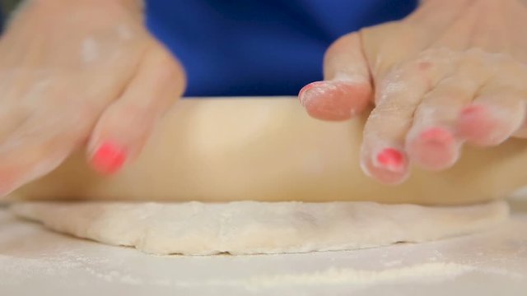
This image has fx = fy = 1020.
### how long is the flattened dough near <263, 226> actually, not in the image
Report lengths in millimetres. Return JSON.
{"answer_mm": 210}

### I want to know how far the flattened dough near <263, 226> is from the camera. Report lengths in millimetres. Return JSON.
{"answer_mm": 426}

